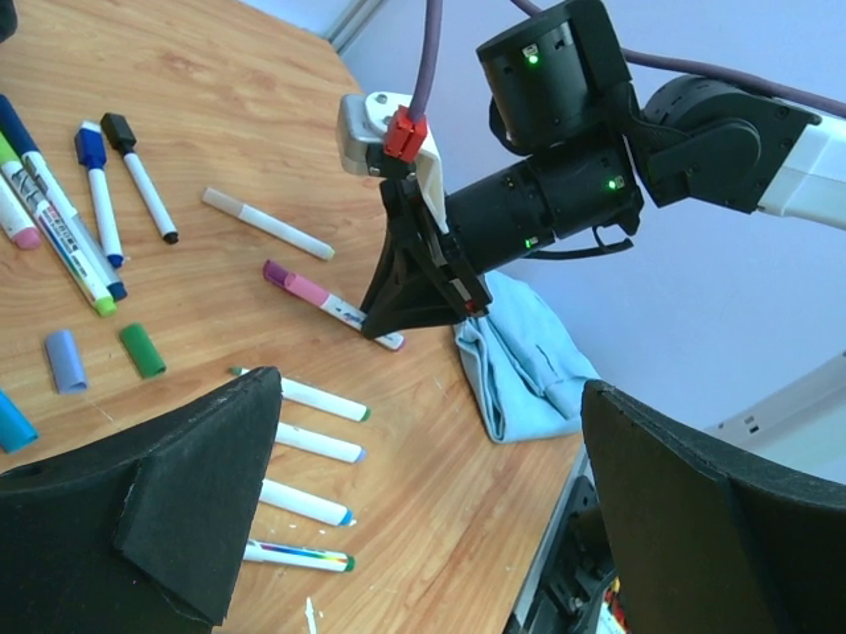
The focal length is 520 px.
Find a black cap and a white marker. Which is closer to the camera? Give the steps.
Black cap: pixel (115, 126), depth ≈ 35.1 cm
White marker: pixel (247, 214), depth ≈ 41.3 cm
Comparison: 35.1 < 41.3
Closer: black cap
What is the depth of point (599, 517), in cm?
50.9
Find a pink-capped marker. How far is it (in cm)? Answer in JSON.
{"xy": [298, 284], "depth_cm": 40.3}
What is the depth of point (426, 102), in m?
0.237
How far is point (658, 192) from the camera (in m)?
0.287
